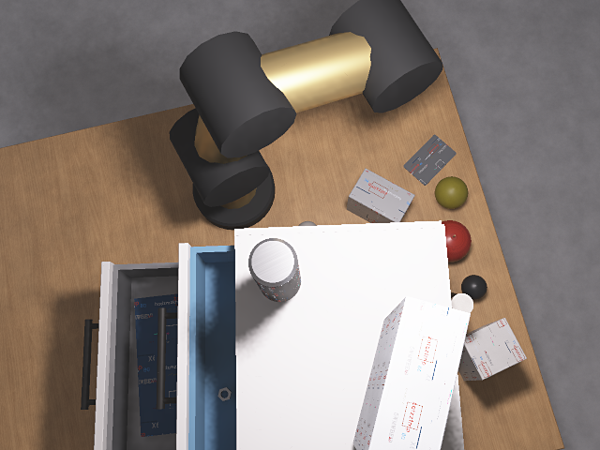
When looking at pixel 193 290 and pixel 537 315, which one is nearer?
pixel 193 290

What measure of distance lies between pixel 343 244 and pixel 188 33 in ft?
4.40

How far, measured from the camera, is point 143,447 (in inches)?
38.23

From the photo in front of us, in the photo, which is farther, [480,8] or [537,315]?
[480,8]

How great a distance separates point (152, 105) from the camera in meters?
1.91

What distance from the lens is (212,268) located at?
3.049ft

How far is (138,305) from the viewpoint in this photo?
3.294 feet

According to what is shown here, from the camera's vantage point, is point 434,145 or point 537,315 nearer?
point 434,145

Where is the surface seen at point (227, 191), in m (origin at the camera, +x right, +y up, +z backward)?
(-0.108, 0.049, -0.973)

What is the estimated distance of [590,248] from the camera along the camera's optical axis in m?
1.78

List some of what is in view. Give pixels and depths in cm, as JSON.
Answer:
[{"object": "box", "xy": [489, 351], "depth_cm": 97.3}, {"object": "can", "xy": [276, 269], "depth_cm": 69.0}]

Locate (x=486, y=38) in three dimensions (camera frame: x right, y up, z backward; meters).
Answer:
(0.549, 0.549, -1.934)

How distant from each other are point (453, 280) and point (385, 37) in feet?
1.54

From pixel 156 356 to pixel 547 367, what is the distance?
1135 mm

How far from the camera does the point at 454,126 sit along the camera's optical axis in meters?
1.20

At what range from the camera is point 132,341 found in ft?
3.31

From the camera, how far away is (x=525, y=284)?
175.7cm

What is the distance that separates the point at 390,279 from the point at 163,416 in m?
0.41
